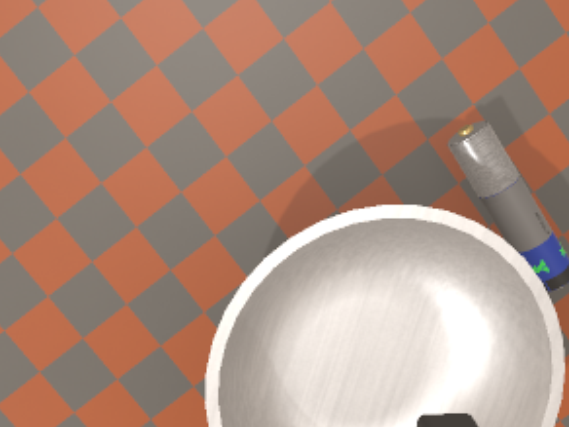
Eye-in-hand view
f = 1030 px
The camera is separated from the bowl near <377, 363> by 26.0 centimeters.
The direct distance between the battery near <511, 203> and the surface at <32, 410> works out to 12.5 centimeters.
The 3D distance between the surface at <289, 379> and the bowl near <377, 363> comes to 2.2 centimeters.
The distance separating the surface at <57, 281> and the surface at <55, 63> is roughly 5.2 centimeters.
The distance between the camera and the surface at <289, 379> comes out to 25.6 centimeters.
The battery near <511, 203> appears at a camera distance of 25.4 centimeters.
